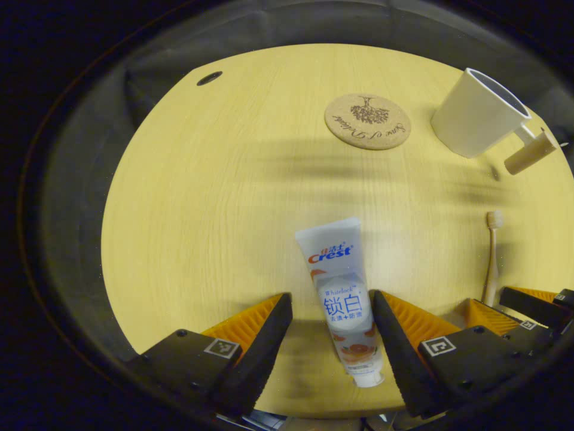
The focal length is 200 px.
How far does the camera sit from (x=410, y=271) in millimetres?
118

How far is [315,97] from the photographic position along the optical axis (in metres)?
0.16

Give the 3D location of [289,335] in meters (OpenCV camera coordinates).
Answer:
(-0.004, 0.113, 0.132)

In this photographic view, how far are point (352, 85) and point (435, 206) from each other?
0.17m

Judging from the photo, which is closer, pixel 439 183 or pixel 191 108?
pixel 439 183

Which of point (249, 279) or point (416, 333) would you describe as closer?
point (416, 333)

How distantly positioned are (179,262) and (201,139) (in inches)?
5.54

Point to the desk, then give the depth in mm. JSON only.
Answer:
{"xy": [192, 197], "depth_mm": 168}

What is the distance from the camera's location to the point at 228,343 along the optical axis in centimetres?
6.8

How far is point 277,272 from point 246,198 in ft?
0.23

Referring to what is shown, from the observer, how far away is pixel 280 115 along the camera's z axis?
0.533 feet

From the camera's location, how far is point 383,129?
139mm

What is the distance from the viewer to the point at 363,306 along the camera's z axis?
0.10 metres

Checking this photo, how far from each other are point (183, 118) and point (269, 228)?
20.5cm

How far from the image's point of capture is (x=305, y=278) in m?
0.14

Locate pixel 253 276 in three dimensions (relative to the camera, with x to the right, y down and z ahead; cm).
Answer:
(-2.8, 5.4, 14.4)

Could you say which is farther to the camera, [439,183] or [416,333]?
[439,183]

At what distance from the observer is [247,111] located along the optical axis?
0.17m

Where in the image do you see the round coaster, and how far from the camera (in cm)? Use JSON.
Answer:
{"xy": [368, 121], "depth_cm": 14.3}

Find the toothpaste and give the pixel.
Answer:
(341, 296)
